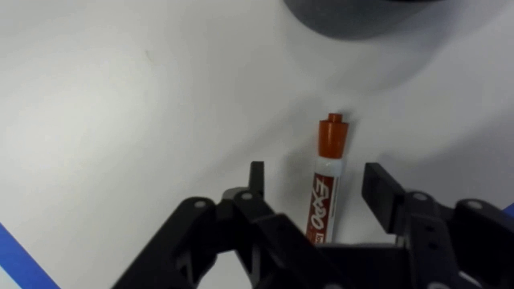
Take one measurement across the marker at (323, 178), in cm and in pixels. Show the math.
True size ≈ 1.7 cm
Opposite edges: (313, 177), (340, 180)
Size in the image = √((340 − 313)² + (180 − 177)²) = 27 px
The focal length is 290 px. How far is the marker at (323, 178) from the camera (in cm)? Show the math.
Depth = focal length × true size / size in the image = 290 × 1.7 / 27 = 18.3 cm
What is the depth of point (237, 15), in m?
0.189
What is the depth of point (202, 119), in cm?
20.0
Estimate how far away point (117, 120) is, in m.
0.201
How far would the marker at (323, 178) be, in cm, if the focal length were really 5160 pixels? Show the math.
Depth = focal length × true size / size in the image = 5160 × 1.7 / 27 = 324.9 cm
